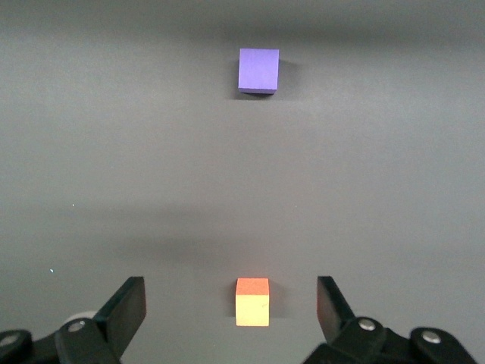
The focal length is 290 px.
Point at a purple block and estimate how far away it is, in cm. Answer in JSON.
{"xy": [258, 64], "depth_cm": 45.2}
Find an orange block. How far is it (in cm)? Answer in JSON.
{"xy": [251, 290], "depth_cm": 53.7}
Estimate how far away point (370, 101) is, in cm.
51.0
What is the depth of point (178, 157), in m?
0.540
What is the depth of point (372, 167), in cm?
52.9
